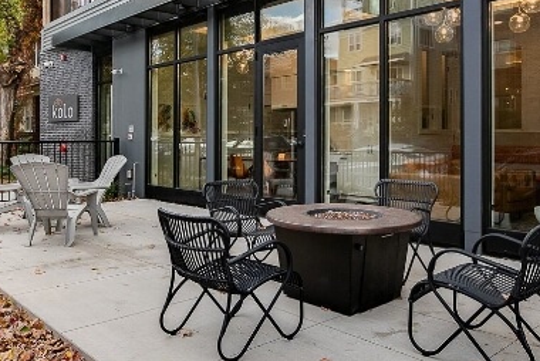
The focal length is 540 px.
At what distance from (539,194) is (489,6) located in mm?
2002

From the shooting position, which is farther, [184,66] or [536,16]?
[184,66]

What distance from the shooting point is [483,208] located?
5.71 m

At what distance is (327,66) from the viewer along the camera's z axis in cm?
722

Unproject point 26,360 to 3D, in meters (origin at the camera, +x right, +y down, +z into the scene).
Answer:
(-1.56, 1.14, 3.49)

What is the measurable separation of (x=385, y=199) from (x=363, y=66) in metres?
2.01

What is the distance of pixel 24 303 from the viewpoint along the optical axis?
170 inches

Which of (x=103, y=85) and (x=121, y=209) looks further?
(x=103, y=85)

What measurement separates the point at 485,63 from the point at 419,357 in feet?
11.4

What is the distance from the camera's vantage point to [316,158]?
7308 millimetres

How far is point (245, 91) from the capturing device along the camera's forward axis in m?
8.49

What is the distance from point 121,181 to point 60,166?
4.65 m

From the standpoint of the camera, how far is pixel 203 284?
345 centimetres

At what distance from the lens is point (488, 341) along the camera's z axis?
142 inches

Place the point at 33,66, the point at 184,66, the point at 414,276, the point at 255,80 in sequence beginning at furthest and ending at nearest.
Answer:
1. the point at 33,66
2. the point at 184,66
3. the point at 255,80
4. the point at 414,276

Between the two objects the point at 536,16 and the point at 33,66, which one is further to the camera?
the point at 33,66

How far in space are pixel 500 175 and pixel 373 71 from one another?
6.53ft

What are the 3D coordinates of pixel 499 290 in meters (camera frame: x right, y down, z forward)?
(1.36, 0.64, 3.30)

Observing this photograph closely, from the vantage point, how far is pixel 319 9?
719 cm

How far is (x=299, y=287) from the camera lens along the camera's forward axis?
3.85 meters

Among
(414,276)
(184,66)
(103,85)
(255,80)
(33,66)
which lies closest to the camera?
(414,276)

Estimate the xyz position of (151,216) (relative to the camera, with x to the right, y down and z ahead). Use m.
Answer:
(-1.89, 0.56, 8.55)

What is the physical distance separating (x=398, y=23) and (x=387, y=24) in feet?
0.48
